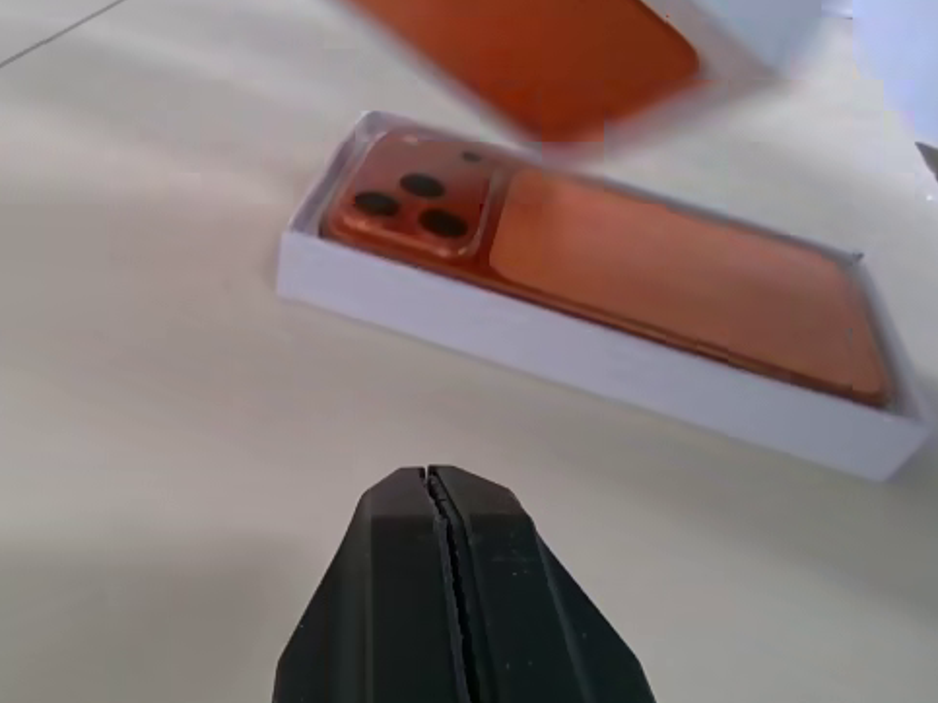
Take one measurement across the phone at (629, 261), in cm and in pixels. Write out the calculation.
Real span ≈ 15.1 cm
Edges: (346, 173), (876, 338)
Span in pixels = sqrt((876 - 346)^2 + (338 - 173)^2) = 555 px
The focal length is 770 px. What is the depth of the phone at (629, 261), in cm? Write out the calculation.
Distance from the camera = focal length * real span / span in pixels = 770 * 15.1 / 555 = 20.9 cm
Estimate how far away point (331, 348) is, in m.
0.193
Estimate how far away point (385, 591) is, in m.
0.068
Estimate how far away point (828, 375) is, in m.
0.188
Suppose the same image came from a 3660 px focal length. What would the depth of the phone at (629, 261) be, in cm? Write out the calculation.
Distance from the camera = focal length * real span / span in pixels = 3660 * 15.1 / 555 = 99.6 cm
